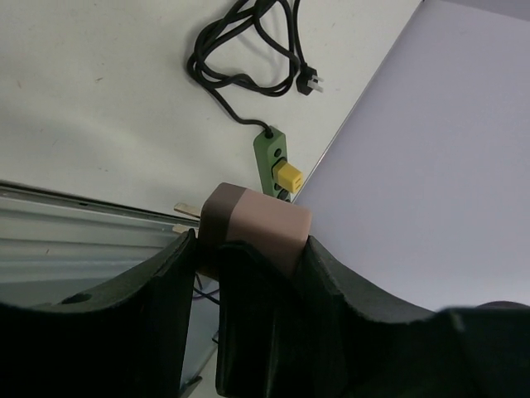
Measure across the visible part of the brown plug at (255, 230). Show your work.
Physical size ≈ 4.4 cm
Endpoints: (202, 217), (305, 243)
Size in pixels = √((305 - 202)² + (243 - 217)²) = 106 px
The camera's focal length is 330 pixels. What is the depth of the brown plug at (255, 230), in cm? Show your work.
Depth = focal length · physical size / size in pixels = 330 · 4.4 / 106 = 13.7 cm
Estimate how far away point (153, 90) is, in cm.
32.2
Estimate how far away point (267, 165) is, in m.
0.530
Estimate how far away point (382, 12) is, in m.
0.611
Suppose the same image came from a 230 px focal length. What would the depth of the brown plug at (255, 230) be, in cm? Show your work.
Depth = focal length · physical size / size in pixels = 230 · 4.4 / 106 = 9.5 cm
